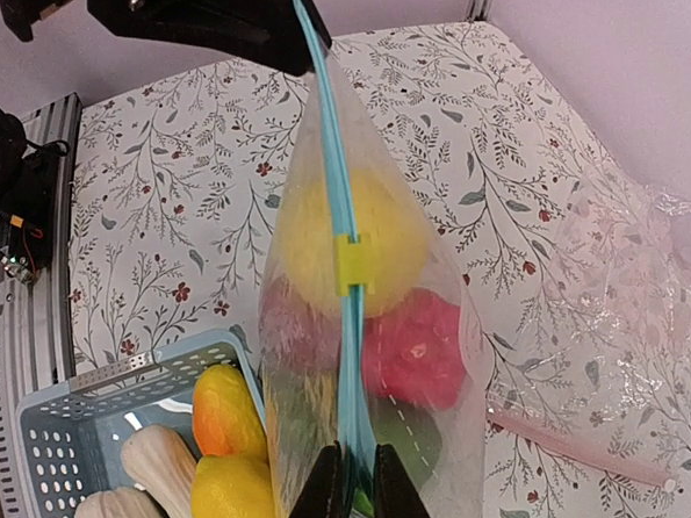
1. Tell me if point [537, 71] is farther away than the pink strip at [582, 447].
yes
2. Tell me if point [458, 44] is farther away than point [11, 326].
yes
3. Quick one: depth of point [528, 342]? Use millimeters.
around 348 mm
